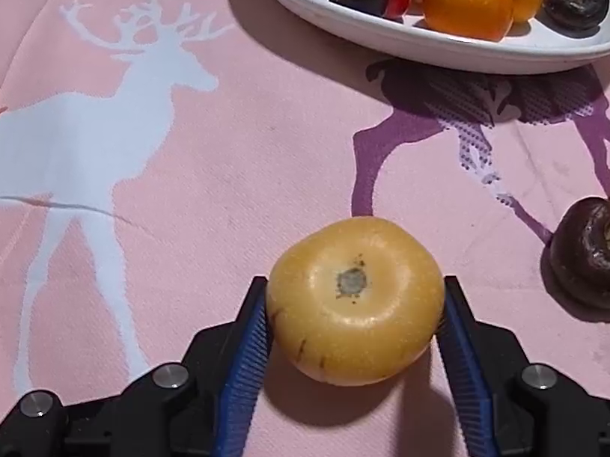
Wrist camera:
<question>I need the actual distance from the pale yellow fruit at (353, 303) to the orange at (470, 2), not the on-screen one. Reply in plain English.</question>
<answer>Best guess: 161mm.</answer>
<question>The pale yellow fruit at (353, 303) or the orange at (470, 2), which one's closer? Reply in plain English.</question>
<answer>It's the pale yellow fruit.</answer>
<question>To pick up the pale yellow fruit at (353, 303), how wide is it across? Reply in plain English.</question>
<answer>About 42mm, judging by the image.</answer>
